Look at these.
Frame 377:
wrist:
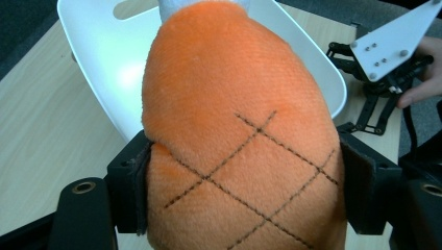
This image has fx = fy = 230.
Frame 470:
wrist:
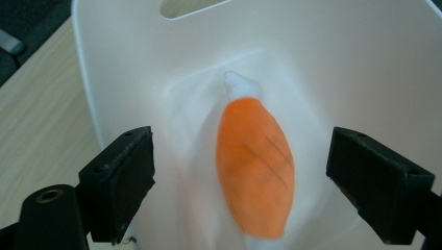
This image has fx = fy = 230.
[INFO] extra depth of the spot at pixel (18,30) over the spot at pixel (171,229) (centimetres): 84
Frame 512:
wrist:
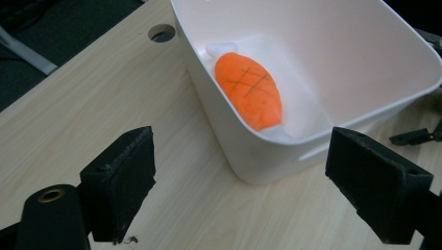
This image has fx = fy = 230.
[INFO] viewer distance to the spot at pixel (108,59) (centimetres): 37
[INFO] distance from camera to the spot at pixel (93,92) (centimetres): 34
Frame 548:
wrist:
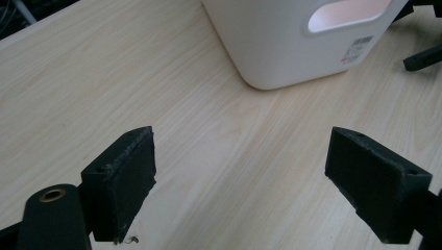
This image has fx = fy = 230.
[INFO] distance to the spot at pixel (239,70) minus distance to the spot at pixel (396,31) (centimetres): -7
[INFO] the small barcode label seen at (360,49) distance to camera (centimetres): 26
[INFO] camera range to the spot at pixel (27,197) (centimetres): 21
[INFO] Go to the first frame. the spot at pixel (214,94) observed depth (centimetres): 6
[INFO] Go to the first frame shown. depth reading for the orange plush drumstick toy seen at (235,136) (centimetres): 6
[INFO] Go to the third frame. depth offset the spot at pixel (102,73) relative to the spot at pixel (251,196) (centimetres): 8
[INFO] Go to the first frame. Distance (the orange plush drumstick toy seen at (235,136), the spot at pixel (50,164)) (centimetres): 34
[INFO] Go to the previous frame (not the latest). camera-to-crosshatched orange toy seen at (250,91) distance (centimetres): 29
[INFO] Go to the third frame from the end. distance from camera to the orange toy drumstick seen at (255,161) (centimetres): 21
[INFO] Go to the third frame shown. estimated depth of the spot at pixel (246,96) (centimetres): 29
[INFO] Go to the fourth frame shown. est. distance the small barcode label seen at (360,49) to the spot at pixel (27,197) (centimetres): 38
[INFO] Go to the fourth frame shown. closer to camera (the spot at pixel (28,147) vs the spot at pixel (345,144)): spot at pixel (345,144)
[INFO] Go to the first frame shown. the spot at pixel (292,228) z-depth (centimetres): 6
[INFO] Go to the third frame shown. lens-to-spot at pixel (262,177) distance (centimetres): 25
